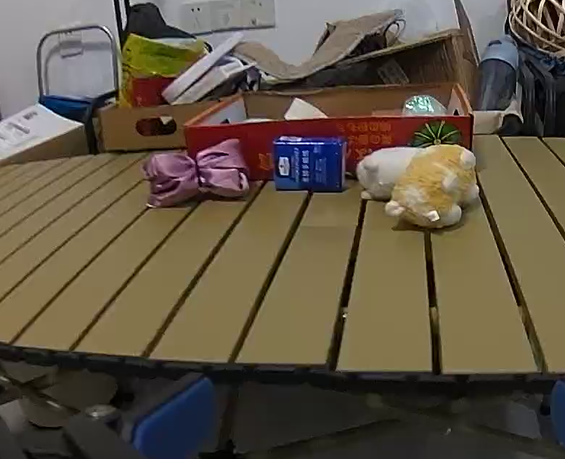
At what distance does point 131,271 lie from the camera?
0.445 meters

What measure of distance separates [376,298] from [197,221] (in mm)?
230

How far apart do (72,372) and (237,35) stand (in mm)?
757

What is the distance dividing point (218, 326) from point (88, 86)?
1352mm

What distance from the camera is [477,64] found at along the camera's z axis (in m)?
0.942

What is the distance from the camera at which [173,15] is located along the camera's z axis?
1371 millimetres

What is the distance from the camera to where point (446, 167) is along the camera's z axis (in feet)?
1.468

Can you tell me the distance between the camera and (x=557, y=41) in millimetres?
995

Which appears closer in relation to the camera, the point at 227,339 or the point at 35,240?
the point at 227,339

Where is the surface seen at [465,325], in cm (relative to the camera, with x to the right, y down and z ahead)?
(11.2, 5.9, 31.7)

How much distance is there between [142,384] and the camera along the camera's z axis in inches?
13.13

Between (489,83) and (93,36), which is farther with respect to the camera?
(93,36)

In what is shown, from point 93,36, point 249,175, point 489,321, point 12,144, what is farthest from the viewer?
point 93,36

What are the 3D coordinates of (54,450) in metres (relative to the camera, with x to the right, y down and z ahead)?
(-0.040, 0.036, 0.080)

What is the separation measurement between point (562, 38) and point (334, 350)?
3.258 ft

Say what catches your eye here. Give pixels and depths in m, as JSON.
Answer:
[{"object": "desk", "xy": [267, 296], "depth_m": 0.380}, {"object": "red box", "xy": [343, 127], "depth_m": 0.571}]

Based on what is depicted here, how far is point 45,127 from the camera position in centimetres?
123.4

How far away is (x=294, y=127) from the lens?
582mm
